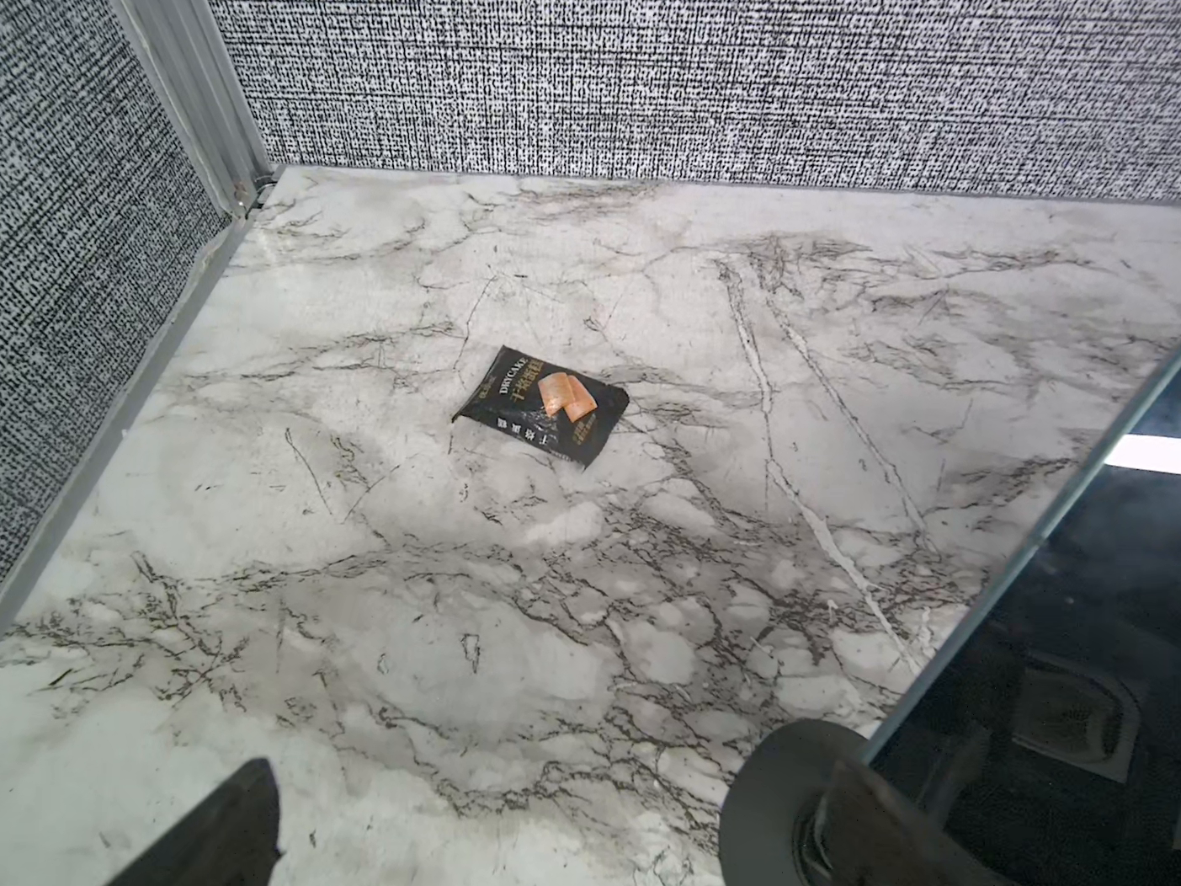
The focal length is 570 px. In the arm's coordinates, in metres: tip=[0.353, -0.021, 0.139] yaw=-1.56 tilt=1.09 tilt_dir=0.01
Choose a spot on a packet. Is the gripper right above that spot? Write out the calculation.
Packet: pixel (541, 405)
Going straight down, the gripper lands at: (540, 841)
Offset right in the picture ≈ 0.001 m
Offset up in the picture ≈ 0.171 m
Picture right, in the arm's axes = (cos(yaw), sin(yaw)) = (cos(-1.56), sin(-1.56)) = (0.011, -1.000)
Picture up, in the arm's axes = (-sin(yaw), cos(yaw)) = (1.000, 0.011)
Move = offset right × picture right + offset up × picture up = 0.001 × (0.011, -1.000) + 0.171 × (1.000, 0.011) = (0.171, 0.001) m
Target = tip + move = (0.353, -0.021) + (0.171, 0.001) = (0.524, -0.020) m
Length of the move = √(0.171² + 0.001²) = 0.171 m
Lined up (within 0.02 m)? 0.171 ≥ 0.02, so no
